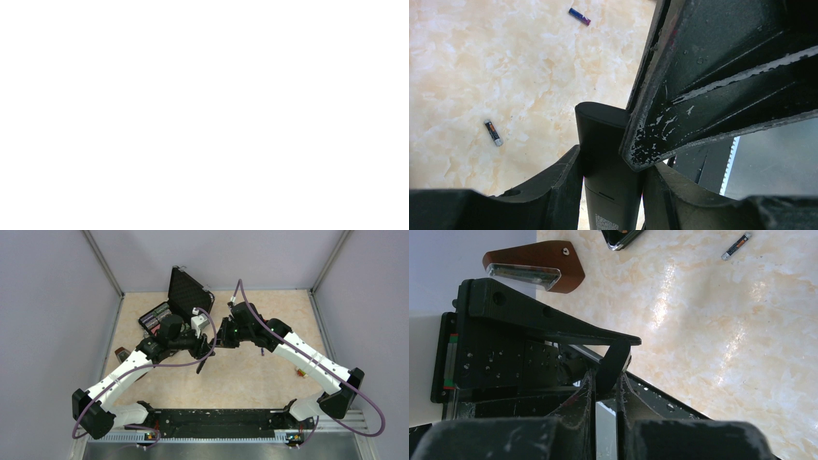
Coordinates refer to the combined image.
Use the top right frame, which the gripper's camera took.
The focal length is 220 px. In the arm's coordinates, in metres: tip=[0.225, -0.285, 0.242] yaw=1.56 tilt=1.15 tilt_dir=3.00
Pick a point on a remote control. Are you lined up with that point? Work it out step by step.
Remote control: pixel (609, 154)
Spot straight below the gripper: (611, 152)
Offset right in the picture ≈ -0.010 m
Offset up in the picture ≈ -0.006 m
Picture right, in the arm's axes = (cos(yaw), sin(yaw)) = (cos(1.56), sin(1.56)) = (0.011, 1.000)
Picture up, in the arm's axes = (-sin(yaw), cos(yaw)) = (-1.000, 0.011)
Move = offset right × picture right + offset up × picture up = -0.010 × (0.011, 1.000) + (-0.006) × (-1.000, 0.011) = (0.006, -0.010) m
New position = tip + move = (0.225, -0.285) + (0.006, -0.010) = (0.231, -0.295) m
Length of the move = √(0.006² + (-0.010)²) = 0.012 m
Lined up (within 0.02 m)? 0.012 < 0.02, so yes
